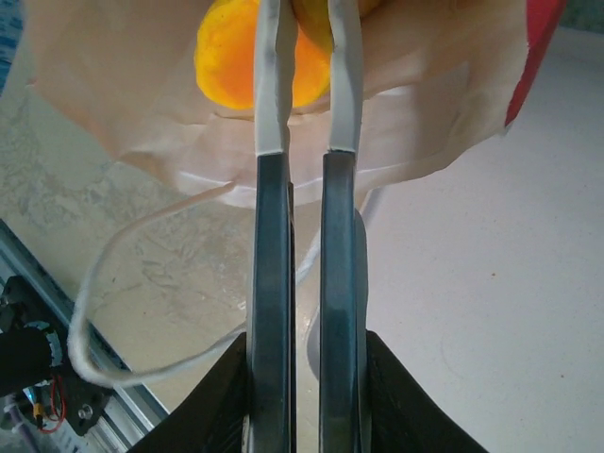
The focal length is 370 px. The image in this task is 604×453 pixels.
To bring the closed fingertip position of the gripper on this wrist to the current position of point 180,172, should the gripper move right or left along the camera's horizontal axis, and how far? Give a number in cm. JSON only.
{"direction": "left", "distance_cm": 6.5}

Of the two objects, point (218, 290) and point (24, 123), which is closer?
point (218, 290)

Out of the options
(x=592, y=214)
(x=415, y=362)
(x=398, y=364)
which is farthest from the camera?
(x=415, y=362)

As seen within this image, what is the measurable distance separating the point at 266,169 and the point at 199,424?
5.2 centimetres

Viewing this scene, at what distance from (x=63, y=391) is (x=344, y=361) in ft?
1.46

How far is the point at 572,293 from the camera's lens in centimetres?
21.3

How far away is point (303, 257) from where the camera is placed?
28.5 cm

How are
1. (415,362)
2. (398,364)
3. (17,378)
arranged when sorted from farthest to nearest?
(17,378)
(415,362)
(398,364)

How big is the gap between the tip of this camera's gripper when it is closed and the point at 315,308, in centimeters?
18.9

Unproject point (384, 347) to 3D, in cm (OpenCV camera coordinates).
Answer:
(1.8, 2.7, 8.0)

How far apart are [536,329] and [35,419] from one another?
52.9 centimetres

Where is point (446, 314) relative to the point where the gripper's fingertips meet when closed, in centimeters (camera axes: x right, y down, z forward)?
(9.3, 2.7, 14.6)

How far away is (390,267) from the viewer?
257 mm

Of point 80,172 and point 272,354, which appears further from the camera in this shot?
point 80,172

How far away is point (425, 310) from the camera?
247 millimetres

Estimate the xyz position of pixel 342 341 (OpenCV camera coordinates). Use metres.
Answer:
(0.008, 0.024, 0.076)

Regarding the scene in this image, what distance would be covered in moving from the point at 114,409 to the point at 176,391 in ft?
0.31

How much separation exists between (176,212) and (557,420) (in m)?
0.32

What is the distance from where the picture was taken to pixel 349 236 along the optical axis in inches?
3.20

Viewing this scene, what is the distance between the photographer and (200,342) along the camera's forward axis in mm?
330

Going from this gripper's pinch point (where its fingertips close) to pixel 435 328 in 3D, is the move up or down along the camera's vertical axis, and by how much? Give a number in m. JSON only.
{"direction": "down", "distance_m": 0.037}

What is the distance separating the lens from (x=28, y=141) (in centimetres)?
43.2

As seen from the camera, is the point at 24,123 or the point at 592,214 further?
the point at 24,123

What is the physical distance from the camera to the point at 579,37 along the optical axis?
210 millimetres

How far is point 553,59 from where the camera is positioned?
21.5 centimetres

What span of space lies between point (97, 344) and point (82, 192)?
0.16 meters

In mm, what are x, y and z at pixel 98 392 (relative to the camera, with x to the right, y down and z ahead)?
(-212, 174, 380)
